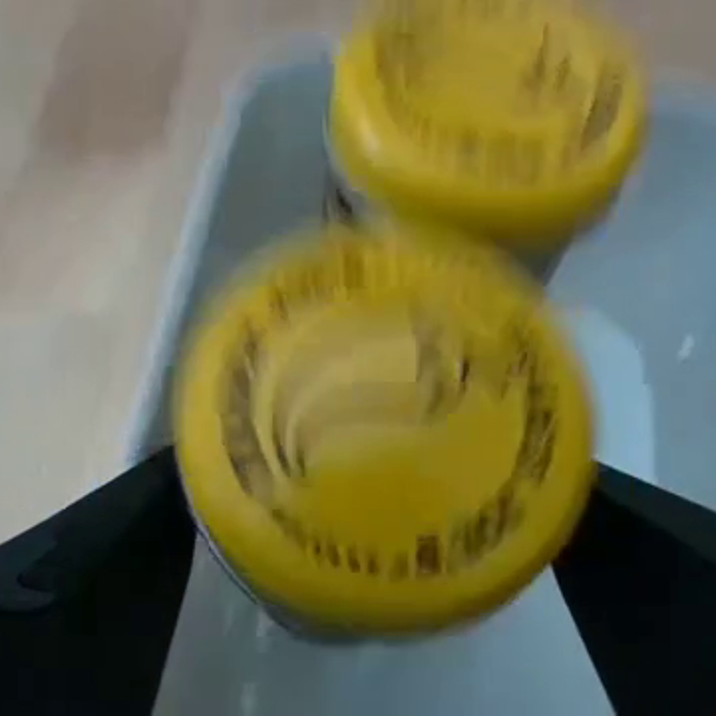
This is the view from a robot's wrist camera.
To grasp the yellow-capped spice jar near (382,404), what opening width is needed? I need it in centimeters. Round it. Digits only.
5
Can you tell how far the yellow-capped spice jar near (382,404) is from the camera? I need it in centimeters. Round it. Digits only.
7
